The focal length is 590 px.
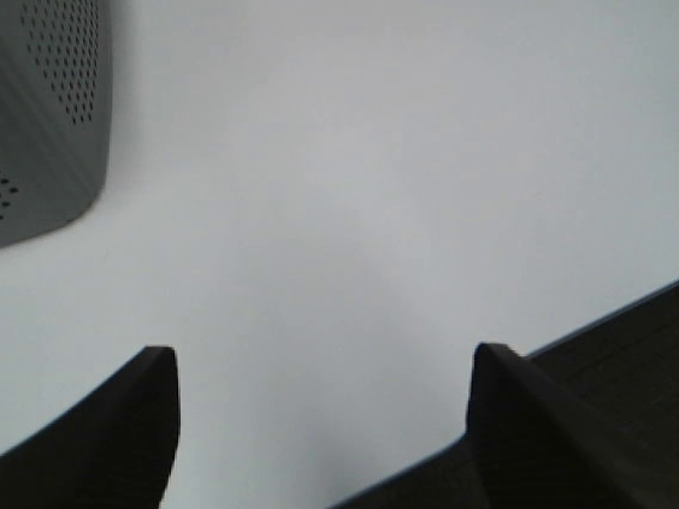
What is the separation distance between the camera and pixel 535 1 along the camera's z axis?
1.595 feet

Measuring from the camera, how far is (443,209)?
0.405m

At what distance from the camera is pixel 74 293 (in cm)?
39.3

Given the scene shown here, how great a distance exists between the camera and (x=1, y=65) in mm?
301

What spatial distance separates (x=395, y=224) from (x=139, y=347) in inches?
7.23

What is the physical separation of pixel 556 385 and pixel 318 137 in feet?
1.173

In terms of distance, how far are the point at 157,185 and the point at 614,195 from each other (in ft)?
1.038

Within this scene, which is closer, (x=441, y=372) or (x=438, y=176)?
(x=441, y=372)

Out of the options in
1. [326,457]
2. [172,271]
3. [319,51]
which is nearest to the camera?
[326,457]

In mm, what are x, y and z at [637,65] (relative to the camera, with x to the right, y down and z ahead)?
(223, -142, 451)

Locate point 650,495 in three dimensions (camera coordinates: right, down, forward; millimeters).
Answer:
(36, 28, 71)

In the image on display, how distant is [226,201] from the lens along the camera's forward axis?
0.418 metres

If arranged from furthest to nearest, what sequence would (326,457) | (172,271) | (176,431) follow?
1. (172,271)
2. (326,457)
3. (176,431)

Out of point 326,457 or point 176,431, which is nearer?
point 176,431

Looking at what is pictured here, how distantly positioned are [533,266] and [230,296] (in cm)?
19.5

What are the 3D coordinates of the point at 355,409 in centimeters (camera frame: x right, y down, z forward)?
(0.9, 9.0, 34.8)

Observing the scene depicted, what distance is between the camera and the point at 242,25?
49.4 centimetres

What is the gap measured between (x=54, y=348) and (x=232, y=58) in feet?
0.851

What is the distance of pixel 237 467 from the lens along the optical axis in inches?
13.32

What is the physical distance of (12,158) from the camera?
1.121 ft

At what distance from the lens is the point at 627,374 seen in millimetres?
1044

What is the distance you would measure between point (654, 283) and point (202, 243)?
288 millimetres
